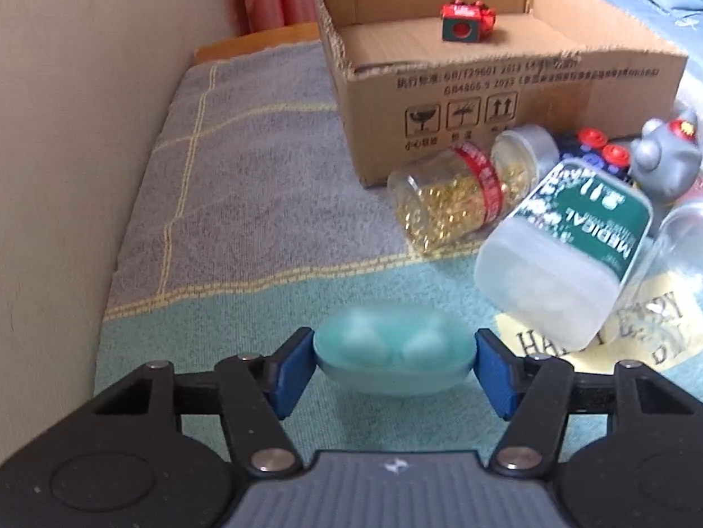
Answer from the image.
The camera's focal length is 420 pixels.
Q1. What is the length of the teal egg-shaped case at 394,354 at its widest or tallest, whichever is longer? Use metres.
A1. 0.052 m

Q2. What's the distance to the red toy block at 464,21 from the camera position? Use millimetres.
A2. 343 mm

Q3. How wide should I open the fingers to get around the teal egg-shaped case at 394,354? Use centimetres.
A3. 3.2 cm

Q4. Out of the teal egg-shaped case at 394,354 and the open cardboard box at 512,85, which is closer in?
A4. The teal egg-shaped case

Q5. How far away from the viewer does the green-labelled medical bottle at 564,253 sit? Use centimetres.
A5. 16.6 cm

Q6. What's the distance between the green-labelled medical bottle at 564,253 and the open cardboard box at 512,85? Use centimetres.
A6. 10.8 cm

